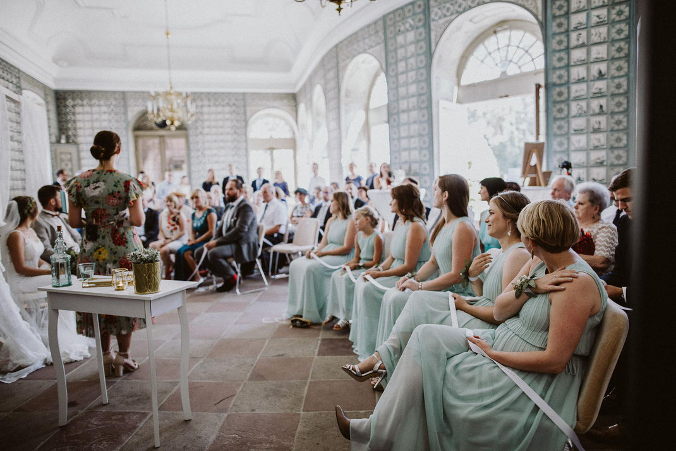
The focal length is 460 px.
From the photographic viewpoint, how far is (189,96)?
11.1m

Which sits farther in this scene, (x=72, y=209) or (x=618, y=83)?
(x=618, y=83)

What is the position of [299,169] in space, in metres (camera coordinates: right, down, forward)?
(-1.32, -1.92, 15.61)

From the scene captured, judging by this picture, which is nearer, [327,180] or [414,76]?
[414,76]

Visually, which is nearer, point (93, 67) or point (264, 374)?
point (264, 374)

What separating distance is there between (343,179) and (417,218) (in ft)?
23.8

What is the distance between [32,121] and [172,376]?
4.69 m

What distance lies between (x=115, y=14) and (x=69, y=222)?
33.3ft

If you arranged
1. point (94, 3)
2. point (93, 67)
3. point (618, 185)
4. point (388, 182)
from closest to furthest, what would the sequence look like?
point (618, 185)
point (388, 182)
point (94, 3)
point (93, 67)

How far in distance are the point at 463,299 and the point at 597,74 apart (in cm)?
459

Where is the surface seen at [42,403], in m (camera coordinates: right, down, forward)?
(-1.89, 1.14, 2.93)

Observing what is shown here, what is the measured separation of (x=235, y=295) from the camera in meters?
5.92

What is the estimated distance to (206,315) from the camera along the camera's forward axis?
498 centimetres

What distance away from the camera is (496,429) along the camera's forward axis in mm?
1702

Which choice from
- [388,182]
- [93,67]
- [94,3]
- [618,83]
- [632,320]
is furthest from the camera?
[93,67]

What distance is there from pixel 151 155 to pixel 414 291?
13.7m

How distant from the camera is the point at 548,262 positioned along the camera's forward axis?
71.8 inches

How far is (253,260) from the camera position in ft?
21.5

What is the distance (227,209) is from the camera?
20.9ft

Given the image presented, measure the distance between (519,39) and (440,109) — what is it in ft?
5.17

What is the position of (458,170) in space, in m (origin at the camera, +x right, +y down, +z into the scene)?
(2.19, -1.00, 8.34)

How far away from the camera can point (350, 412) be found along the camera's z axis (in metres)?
2.66

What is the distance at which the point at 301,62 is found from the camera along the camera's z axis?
1318cm
